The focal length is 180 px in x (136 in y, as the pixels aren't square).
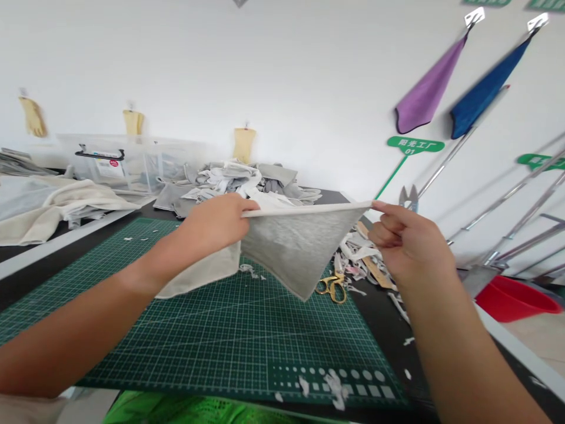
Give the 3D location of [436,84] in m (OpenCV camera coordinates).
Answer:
(0.710, -0.796, 0.987)

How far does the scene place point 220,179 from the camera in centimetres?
69.0

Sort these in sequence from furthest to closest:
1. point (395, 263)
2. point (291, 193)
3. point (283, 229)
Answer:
point (291, 193)
point (283, 229)
point (395, 263)

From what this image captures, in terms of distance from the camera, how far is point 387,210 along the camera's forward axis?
0.928 ft

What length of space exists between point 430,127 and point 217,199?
4.679 ft

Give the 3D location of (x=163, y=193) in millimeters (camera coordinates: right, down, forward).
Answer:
(-478, -97, 653)

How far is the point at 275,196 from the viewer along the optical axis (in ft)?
2.447

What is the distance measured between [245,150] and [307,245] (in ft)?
3.522

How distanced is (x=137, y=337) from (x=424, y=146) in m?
1.682

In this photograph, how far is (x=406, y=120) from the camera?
3.670 ft

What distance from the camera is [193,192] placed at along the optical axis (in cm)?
68.2

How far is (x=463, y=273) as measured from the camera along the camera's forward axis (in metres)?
1.833

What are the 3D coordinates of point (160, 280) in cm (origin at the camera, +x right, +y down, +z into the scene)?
(-12.3, 9.1, 16.5)

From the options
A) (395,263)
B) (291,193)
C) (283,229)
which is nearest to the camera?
(395,263)

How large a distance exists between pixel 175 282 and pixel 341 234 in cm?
28.7

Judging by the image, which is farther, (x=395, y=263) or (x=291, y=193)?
(x=291, y=193)

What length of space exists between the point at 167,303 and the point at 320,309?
297 mm

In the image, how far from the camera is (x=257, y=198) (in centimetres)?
69.6

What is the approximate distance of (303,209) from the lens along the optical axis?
29.0 cm

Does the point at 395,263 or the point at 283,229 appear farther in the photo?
the point at 283,229

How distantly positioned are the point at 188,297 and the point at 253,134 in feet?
3.766

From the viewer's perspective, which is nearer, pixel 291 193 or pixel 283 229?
pixel 283 229

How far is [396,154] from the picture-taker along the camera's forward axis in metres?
1.276
